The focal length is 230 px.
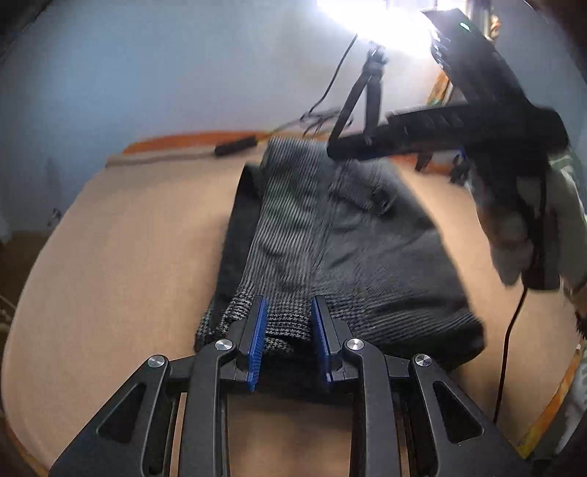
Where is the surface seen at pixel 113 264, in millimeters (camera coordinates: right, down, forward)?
(-180, 21, 178)

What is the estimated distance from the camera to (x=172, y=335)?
5.71 inches

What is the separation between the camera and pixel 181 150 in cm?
35.4

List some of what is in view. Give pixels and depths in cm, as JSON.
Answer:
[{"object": "tan bed cover", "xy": [128, 239], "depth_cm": 20.3}]

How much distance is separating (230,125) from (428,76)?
0.458 metres

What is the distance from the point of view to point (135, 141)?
16.38 inches

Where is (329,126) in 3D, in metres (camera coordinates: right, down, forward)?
(0.066, -0.198, 0.339)

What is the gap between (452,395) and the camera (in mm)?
44

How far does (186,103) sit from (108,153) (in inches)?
10.78

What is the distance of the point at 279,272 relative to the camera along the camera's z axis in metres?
0.135

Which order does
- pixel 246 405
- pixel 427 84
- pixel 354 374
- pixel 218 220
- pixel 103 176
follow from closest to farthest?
pixel 354 374 → pixel 246 405 → pixel 218 220 → pixel 103 176 → pixel 427 84

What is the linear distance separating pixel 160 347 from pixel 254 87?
0.456m

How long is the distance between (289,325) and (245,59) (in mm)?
460

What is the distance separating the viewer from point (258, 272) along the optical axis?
13.4cm

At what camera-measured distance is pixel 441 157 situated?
471 millimetres

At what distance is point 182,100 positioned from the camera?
1.213ft

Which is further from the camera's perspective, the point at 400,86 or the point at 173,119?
the point at 173,119
